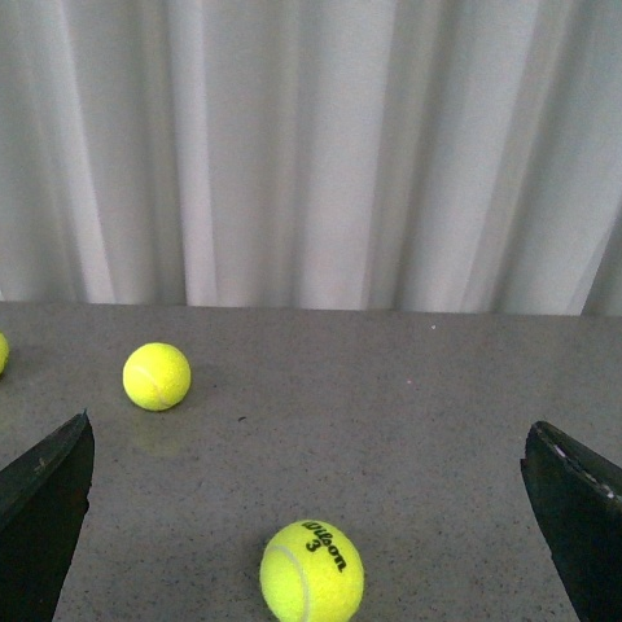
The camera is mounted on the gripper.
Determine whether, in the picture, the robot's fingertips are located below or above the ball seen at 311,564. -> above
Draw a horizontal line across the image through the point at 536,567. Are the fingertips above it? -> yes
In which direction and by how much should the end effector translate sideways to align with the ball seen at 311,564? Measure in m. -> 0.025 m to the right
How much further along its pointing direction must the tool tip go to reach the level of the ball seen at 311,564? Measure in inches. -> approximately 4.9 in
